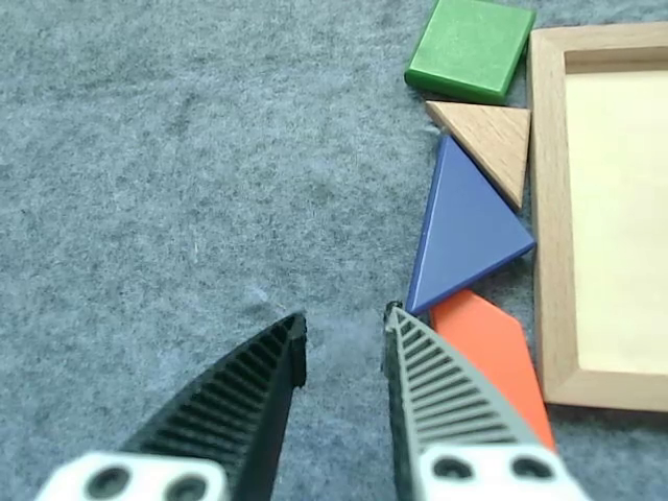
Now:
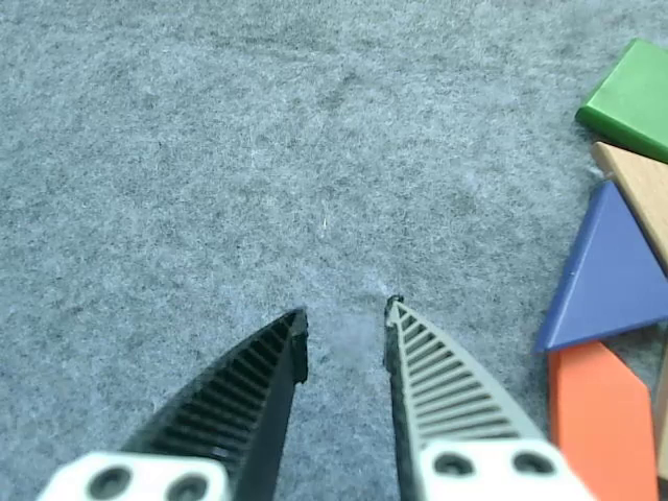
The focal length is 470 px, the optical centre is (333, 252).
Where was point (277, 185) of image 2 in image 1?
[145, 222]
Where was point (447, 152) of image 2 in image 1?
[295, 147]
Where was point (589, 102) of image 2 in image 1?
[411, 65]
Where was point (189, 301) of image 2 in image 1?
[85, 360]
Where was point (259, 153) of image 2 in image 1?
[122, 195]
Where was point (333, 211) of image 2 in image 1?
[202, 233]
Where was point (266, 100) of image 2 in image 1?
[117, 141]
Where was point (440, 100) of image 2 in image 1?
[280, 98]
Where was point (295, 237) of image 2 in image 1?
[173, 268]
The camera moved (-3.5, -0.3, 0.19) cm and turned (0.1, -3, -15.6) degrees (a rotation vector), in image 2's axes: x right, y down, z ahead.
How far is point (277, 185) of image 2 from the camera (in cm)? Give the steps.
Same point in image 1: (145, 222)
Lens distortion: small
Corrected for the turn = (145, 222) rotated by (-0.1, 3, 15.6) degrees = (187, 178)
Shift in x = 187 - 277 = -90 px
Pixels from centre = 187 - 333 = -146 px
Depth = (focal length × move right - pixels from centre × move ahead) / shift = (470 × (-3.5) - (-146) × 0.19) / (-90) = (-1645 - (-27.74)) / (-90) = -1617.26 / (-90) = 18.0 cm
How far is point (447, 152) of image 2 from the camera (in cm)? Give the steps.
Same point in image 1: (295, 147)
Lens distortion: small
Corrected for the turn = (295, 147) rotated by (-0.1, 3, 15.6) degrees = (349, 145)
Shift in x = 349 - 447 = -98 px
Pixels from centre = 349 - 333 = 16 px
Depth = (focal length × move right - pixels from centre × move ahead) / shift = (470 × (-3.5) - 16 × 0.19) / (-98) = (-1645 - 3.04) / (-98) = -1648.04 / (-98) = 16.8 cm
